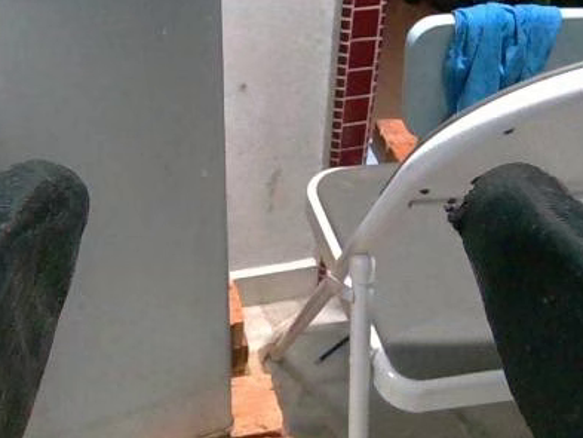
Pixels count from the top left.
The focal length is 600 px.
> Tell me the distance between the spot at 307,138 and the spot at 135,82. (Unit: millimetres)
634
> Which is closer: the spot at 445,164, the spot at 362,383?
spot at 445,164
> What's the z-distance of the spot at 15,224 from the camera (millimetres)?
73
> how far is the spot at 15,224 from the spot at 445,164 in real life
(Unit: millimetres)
411
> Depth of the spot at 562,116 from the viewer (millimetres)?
423
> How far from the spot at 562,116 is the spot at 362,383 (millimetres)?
351
